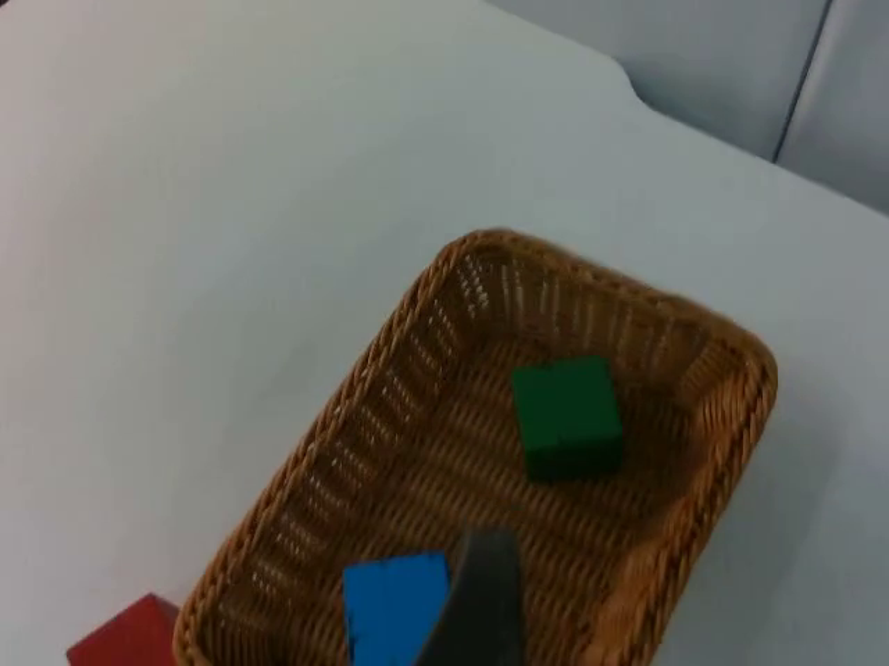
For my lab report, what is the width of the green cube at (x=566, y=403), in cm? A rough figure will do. approx. 5 cm
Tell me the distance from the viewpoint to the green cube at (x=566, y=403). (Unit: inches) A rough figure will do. approx. 17 in
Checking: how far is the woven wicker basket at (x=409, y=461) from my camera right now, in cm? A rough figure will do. approx. 48 cm
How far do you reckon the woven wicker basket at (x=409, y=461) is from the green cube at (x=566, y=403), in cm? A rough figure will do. approx. 10 cm
